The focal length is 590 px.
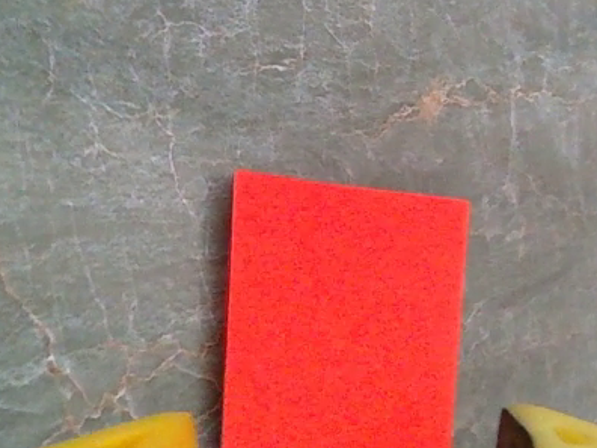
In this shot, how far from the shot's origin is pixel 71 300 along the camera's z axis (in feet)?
0.410

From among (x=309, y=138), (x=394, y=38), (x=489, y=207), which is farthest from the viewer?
(x=489, y=207)

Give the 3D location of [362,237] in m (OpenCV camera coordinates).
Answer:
(0.019, 0.004, 0.173)

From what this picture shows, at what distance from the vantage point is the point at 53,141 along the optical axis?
12.2 cm

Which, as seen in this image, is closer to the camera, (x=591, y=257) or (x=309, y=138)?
(x=309, y=138)

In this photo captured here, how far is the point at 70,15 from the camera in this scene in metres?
0.124

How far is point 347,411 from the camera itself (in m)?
0.169

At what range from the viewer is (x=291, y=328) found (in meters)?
0.157

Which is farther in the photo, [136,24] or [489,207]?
[489,207]

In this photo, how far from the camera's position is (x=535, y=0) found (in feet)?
0.872

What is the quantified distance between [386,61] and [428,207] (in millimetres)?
50

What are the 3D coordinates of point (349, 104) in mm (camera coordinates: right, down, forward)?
(16, -36, 181)

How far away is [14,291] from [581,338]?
0.932 ft

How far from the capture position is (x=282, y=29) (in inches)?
6.38

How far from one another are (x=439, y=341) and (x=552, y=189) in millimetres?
129

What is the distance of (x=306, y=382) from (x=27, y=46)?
0.340 feet

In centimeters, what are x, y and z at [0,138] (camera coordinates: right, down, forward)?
(-5.6, -1.6, 11.5)

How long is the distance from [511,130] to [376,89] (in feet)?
0.301

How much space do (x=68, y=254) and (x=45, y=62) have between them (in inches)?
1.52

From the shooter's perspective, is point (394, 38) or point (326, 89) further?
point (394, 38)

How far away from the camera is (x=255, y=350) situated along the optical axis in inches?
5.90

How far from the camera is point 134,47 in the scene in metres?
0.133

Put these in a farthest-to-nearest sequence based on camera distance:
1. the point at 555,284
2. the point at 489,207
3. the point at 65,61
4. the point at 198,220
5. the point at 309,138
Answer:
1. the point at 555,284
2. the point at 489,207
3. the point at 309,138
4. the point at 198,220
5. the point at 65,61
